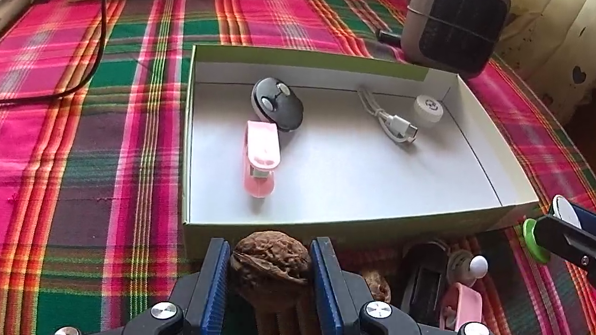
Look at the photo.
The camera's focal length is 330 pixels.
toward the walnut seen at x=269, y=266, the camera-relative depth direction for the pink clip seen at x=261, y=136: closer
The answer for where the walnut is vertically in the image relative to the pink clip is down.
